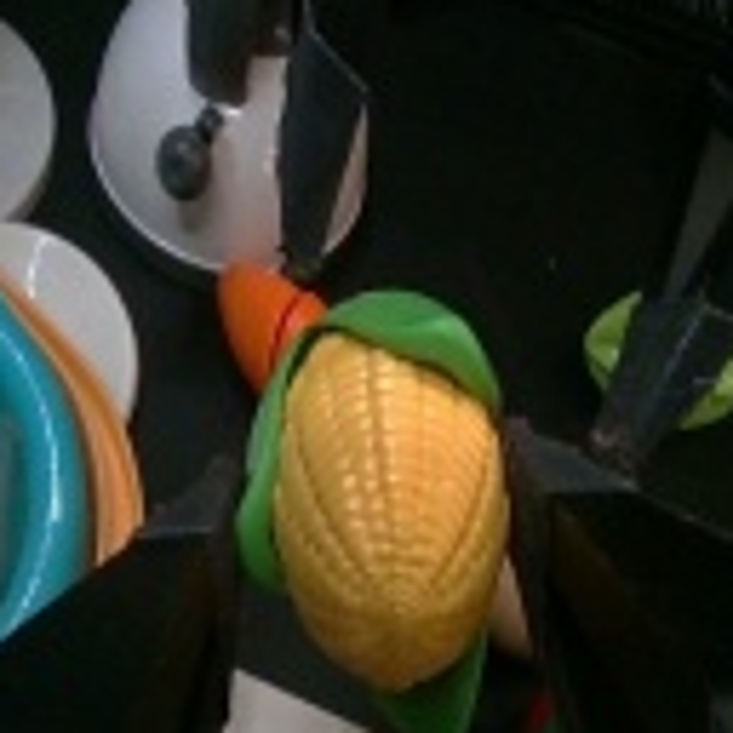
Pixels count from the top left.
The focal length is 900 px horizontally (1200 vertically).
Q1. Checking: how far is the point at (x=460, y=140) from my camera right now? I need it in inches.
A1. 18.2

Q2. In the actual world, the point at (x=586, y=8) is how far from the point at (x=495, y=140)? I need it in inches.
A2. 5.4

Q3. What's the camera's distance to the point at (x=569, y=254)? I need it in inches.
A3. 17.4

Q4. Of the point at (x=586, y=8) and the point at (x=77, y=83), which one is farther from the camera?
A4. point at (x=586, y=8)

Q5. Distance from the point at (x=392, y=151) to the point at (x=460, y=140)? I need it in inches.
A5. 1.6

Q6. Depth reading at the point at (x=495, y=140)? I need it in inches.
A6. 18.5

Q7. depth of the point at (x=392, y=151)
I need it in inches.
A7. 17.4

Q8. What is the true 3D distance from the point at (x=77, y=83) to the point at (x=569, y=254)? I need it in inches.
A8. 9.4

